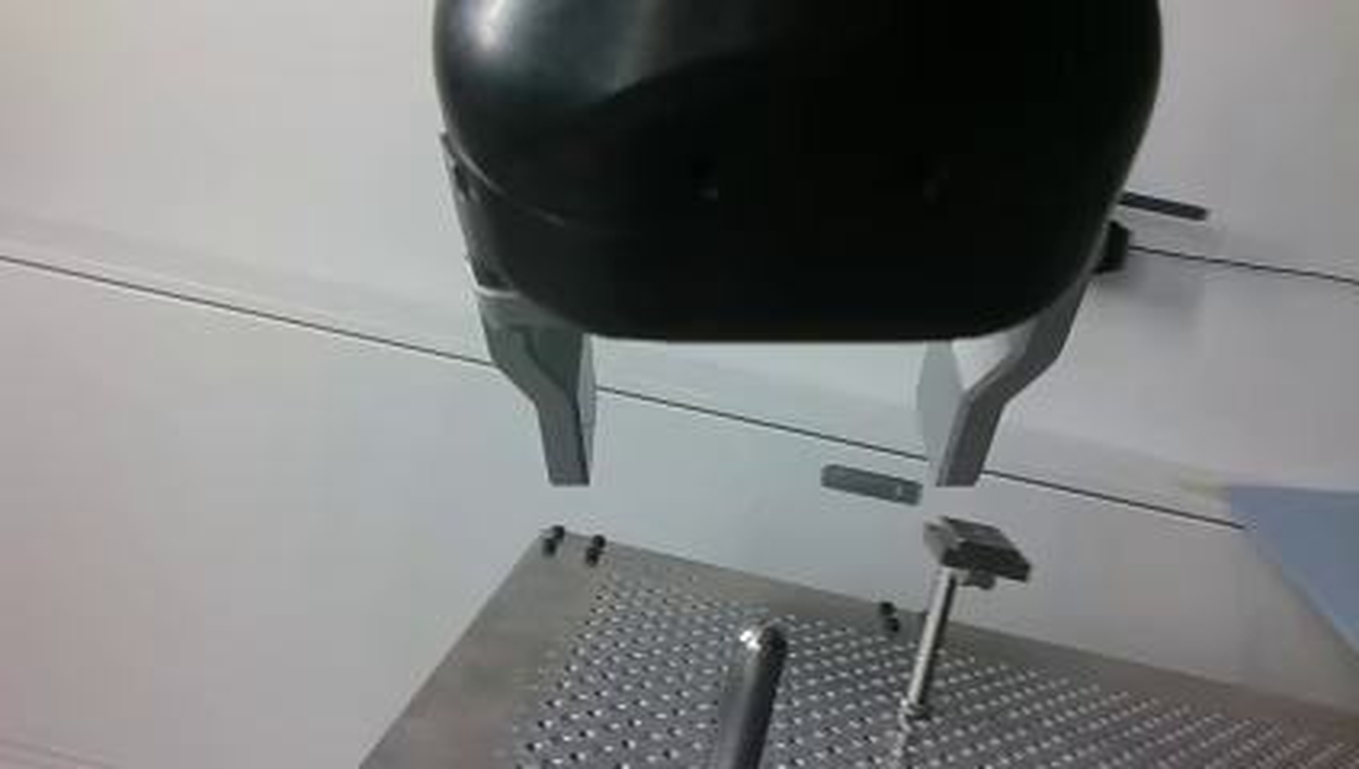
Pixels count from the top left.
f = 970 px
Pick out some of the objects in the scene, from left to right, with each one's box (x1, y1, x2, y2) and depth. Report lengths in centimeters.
- perforated metal plate: [365, 542, 1359, 769], 53.2 cm
- metal rod: [708, 625, 788, 769], 21.4 cm
- gray metal bar: [821, 465, 923, 506], 114.2 cm
- metal rod: [904, 567, 965, 718], 54.3 cm
- metal rod: [1119, 192, 1208, 221], 126.0 cm
- blue sheet: [1221, 487, 1359, 650], 103.2 cm

